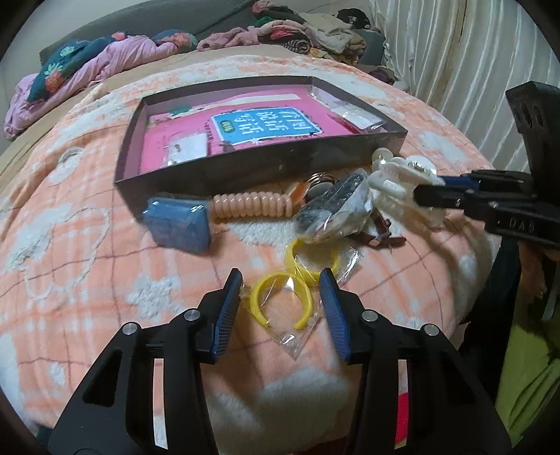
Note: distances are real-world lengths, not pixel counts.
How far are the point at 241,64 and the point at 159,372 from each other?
758 millimetres

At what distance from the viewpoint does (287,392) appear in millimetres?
95

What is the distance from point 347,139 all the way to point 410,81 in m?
1.853

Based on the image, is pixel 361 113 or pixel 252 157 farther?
pixel 361 113

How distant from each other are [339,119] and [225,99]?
0.183 meters

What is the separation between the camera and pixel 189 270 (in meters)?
0.130

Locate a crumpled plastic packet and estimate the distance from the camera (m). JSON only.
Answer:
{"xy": [333, 214], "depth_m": 0.129}

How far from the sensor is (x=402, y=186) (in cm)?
15.9

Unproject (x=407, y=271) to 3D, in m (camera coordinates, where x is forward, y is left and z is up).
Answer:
(0.147, -0.102, -0.039)

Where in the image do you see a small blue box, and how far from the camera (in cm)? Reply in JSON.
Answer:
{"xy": [179, 224], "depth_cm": 12.0}

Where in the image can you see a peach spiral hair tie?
[252,207]

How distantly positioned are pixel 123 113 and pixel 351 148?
1.281ft

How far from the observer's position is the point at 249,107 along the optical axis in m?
0.282

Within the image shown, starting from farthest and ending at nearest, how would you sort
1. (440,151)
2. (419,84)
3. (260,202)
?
(419,84) > (440,151) > (260,202)

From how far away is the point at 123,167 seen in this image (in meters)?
0.140

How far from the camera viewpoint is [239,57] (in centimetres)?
60.8

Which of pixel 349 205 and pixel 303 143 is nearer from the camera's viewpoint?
pixel 349 205

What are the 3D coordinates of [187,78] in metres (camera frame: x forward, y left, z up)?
(0.443, 0.246, 0.386)

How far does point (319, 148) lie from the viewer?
0.571 feet

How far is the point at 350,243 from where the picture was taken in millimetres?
159
